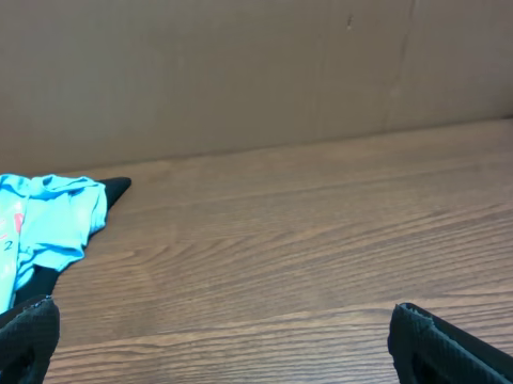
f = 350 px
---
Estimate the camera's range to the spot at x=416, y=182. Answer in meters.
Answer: 0.497m.
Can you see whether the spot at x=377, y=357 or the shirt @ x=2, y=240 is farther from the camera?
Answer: The shirt @ x=2, y=240.
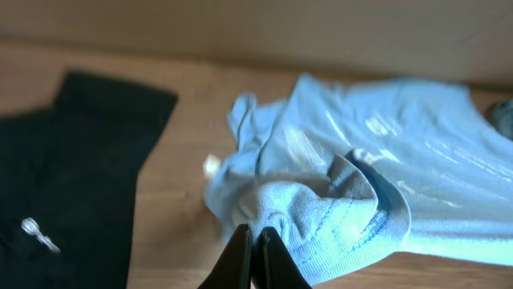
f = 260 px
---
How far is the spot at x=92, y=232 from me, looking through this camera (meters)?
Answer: 0.402m.
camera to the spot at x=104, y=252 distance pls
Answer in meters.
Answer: 0.400m.
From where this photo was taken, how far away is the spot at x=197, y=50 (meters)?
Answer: 0.470m.
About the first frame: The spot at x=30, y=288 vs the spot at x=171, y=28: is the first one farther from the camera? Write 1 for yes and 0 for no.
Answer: 0
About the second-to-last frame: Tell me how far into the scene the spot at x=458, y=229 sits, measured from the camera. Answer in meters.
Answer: 0.403m.
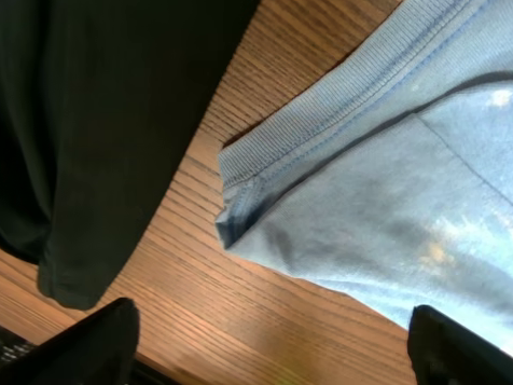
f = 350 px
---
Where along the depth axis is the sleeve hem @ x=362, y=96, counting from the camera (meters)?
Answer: 0.140m.
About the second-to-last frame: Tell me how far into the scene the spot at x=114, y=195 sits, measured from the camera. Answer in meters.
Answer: 0.423m.
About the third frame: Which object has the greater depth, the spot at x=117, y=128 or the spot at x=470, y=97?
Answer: The spot at x=117, y=128.
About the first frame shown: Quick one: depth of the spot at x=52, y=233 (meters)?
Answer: 0.384m.
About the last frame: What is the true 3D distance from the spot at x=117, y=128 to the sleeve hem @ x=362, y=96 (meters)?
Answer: 0.115m.
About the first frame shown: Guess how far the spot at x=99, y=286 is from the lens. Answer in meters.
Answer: 0.341m.
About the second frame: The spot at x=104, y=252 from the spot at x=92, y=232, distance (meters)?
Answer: 0.036m.
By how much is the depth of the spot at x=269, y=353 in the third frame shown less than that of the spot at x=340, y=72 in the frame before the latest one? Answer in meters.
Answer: 0.294m.
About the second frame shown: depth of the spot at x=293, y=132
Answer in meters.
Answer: 0.509m.
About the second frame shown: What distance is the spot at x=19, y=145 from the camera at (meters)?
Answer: 0.414m.
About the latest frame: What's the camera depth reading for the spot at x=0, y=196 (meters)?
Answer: 0.188m.
